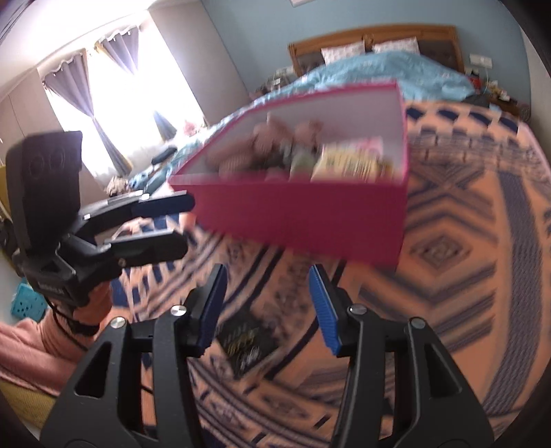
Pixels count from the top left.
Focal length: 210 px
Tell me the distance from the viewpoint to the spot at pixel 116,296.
roughly 30.2 centimeters
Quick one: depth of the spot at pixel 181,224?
roughly 36.9 centimeters
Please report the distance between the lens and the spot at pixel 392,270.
roughly 16.8 centimeters
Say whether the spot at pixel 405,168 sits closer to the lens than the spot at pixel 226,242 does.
yes
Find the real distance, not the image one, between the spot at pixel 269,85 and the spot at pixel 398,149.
roughly 241.8 centimeters
